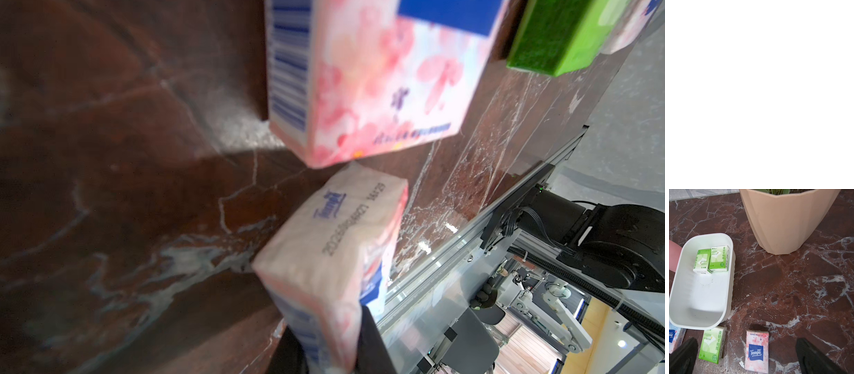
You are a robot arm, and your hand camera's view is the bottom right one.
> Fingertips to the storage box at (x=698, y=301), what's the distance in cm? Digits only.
27.5
